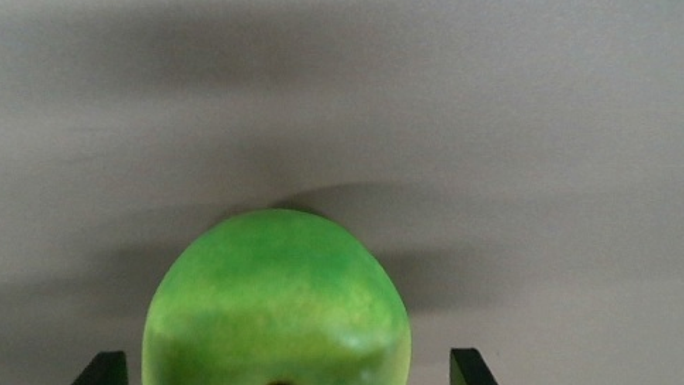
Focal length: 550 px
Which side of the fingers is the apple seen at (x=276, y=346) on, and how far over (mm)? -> Left by 2 millimetres.
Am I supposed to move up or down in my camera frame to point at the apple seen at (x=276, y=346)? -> Up.
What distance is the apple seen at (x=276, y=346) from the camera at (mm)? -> 143 millimetres.
